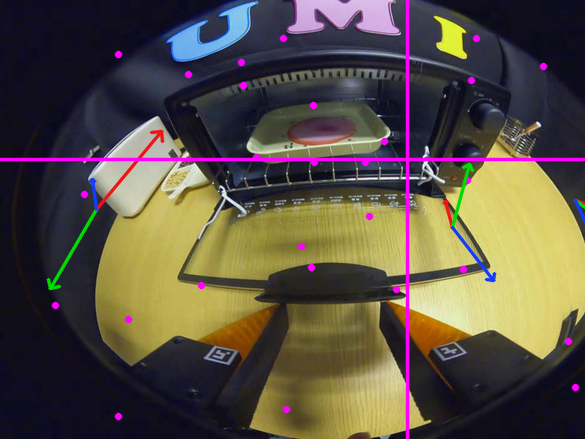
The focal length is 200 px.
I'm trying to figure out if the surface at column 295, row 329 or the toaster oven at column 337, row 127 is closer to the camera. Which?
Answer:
the surface at column 295, row 329
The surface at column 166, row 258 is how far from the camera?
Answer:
26.0 cm
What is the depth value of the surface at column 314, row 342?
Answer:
15.4 cm
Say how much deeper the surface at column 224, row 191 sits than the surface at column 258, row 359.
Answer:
14.2 cm
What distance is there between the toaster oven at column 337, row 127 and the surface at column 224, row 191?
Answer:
15.1 cm
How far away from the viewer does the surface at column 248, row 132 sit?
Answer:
29.0 cm
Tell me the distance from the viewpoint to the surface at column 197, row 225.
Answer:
27.9 cm
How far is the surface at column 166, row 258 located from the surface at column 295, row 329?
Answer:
22.5 cm
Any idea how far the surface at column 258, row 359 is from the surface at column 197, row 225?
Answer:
24.7 cm
